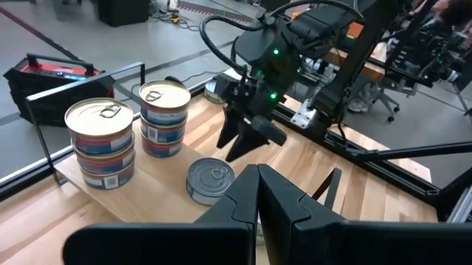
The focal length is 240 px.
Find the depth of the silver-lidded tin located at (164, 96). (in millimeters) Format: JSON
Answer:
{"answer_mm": 419}
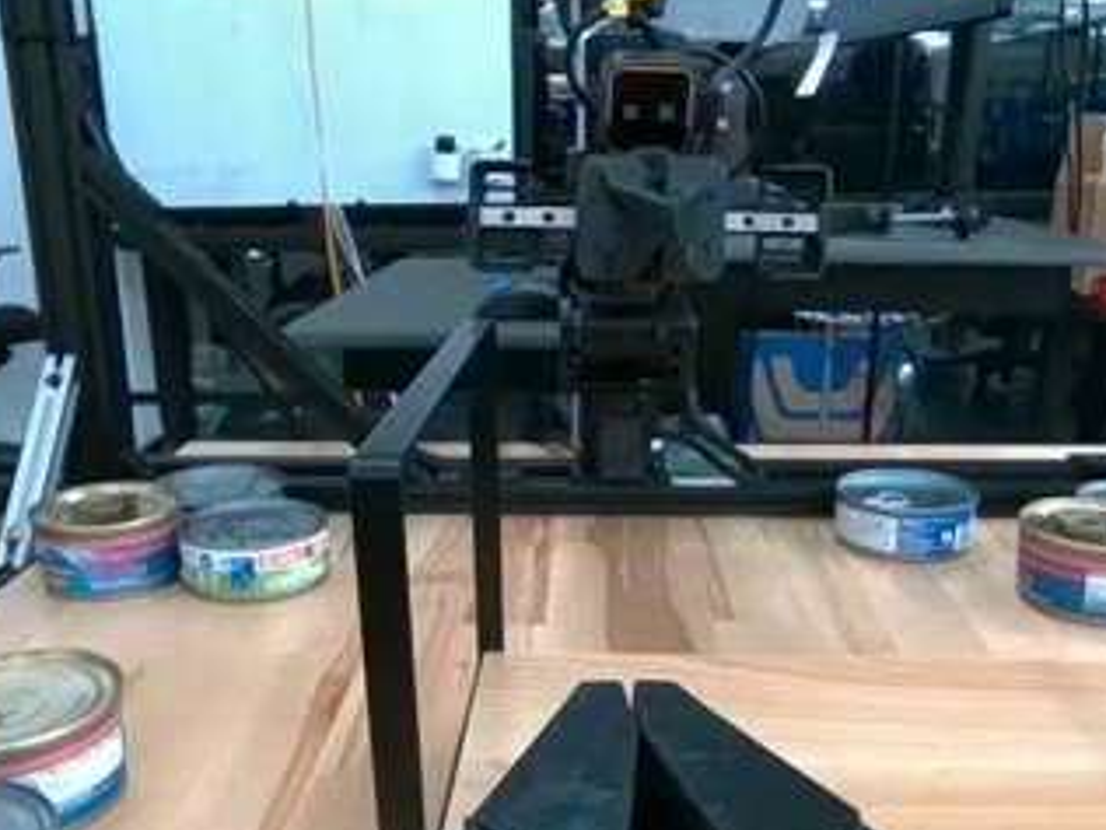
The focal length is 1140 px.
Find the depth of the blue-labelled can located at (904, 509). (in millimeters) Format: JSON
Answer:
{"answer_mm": 681}
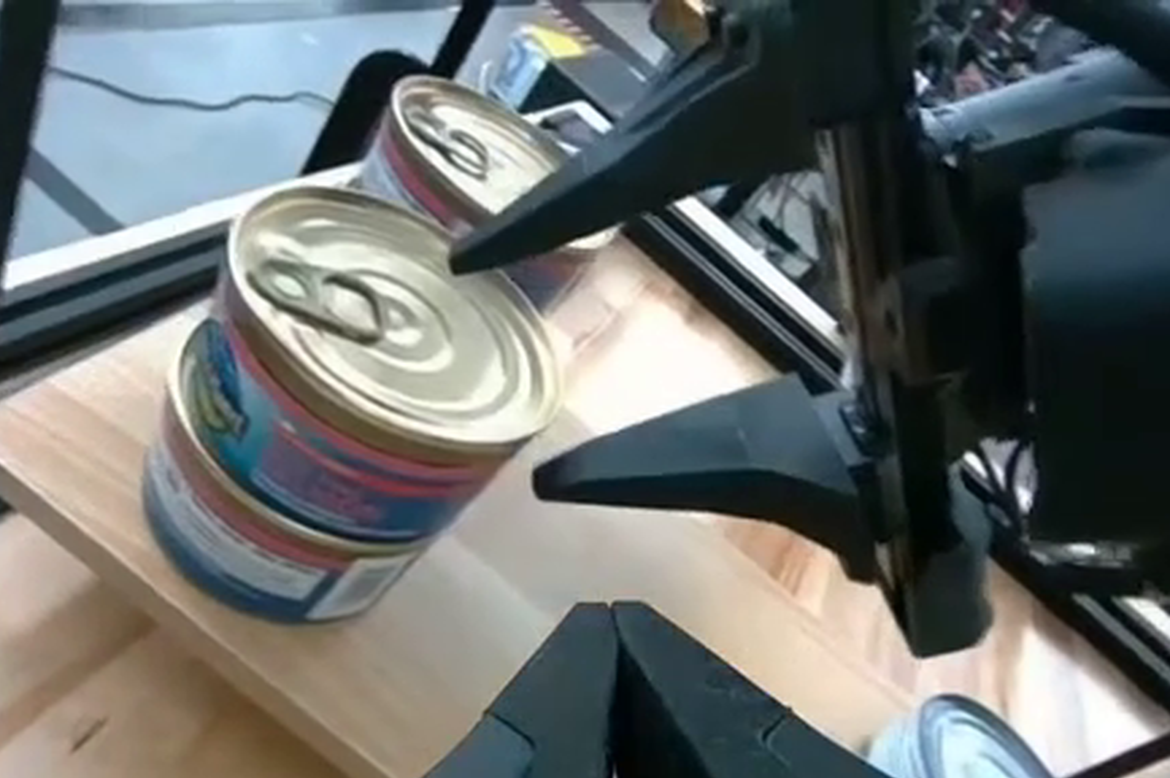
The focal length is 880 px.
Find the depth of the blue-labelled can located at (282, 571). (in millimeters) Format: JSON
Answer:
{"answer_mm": 220}
